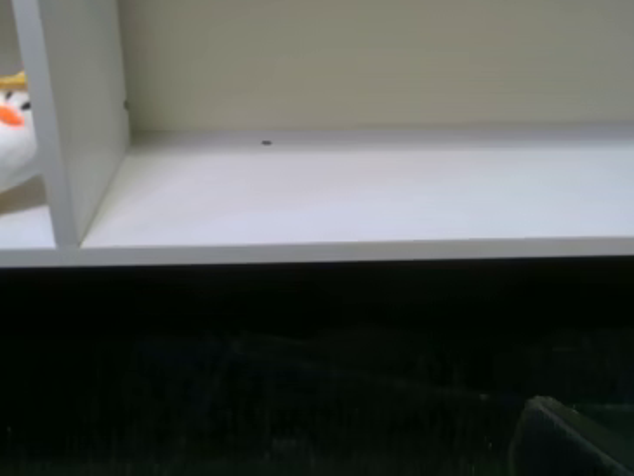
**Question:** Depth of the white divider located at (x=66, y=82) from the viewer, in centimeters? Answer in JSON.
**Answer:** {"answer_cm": 28.4}

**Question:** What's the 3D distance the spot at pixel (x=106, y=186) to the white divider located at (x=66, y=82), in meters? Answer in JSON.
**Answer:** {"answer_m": 0.089}

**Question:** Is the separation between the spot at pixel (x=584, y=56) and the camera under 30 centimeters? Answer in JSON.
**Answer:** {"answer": false}

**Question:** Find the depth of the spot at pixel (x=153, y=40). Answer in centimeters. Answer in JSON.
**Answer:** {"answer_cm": 42.2}

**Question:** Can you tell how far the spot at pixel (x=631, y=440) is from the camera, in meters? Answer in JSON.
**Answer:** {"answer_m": 0.330}

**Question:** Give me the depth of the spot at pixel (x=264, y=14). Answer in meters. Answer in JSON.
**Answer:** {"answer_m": 0.424}

